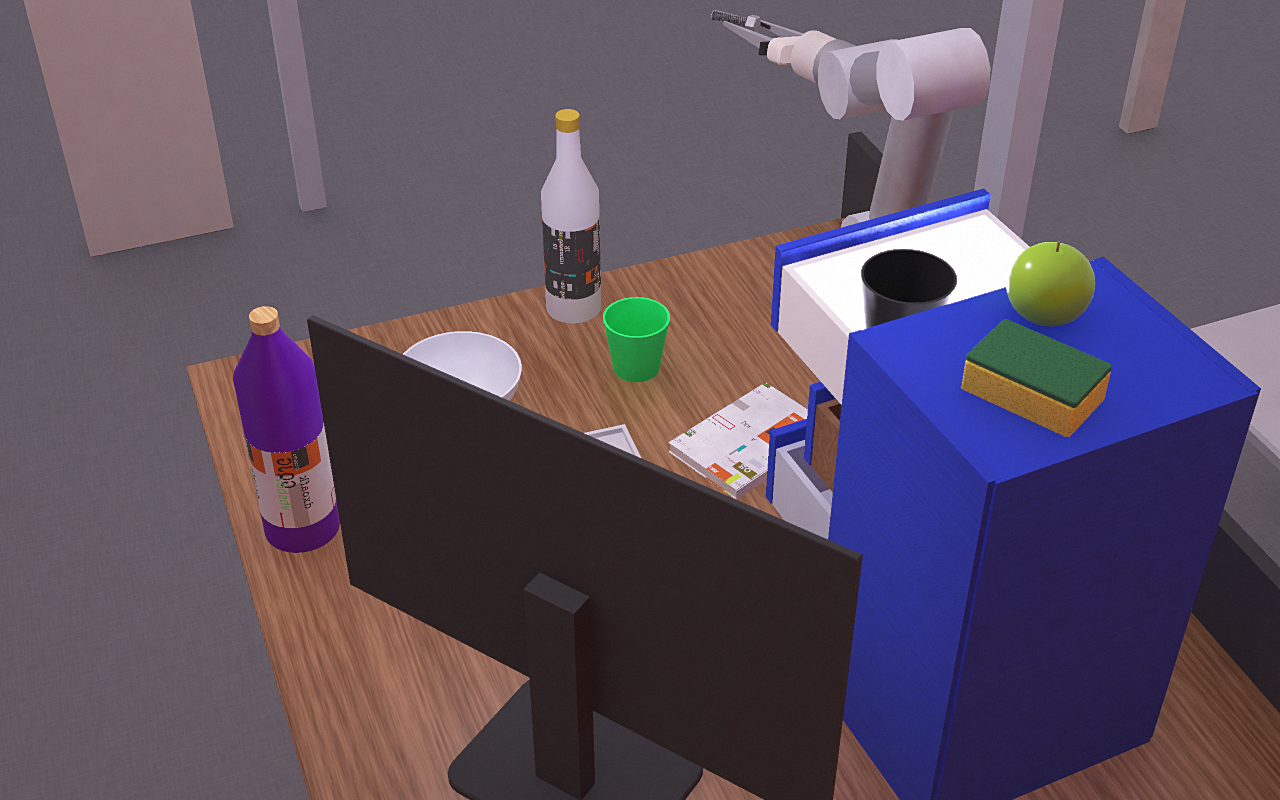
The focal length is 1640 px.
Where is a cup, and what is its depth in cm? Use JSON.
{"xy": [636, 337], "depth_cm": 207.9}
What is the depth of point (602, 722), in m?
1.699
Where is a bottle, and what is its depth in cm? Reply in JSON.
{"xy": [285, 438], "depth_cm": 179.2}
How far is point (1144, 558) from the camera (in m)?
1.473
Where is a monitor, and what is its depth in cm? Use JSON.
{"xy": [588, 591], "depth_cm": 146.6}
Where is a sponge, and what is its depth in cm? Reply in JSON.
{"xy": [1036, 377], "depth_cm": 134.9}
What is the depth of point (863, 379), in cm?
145.7
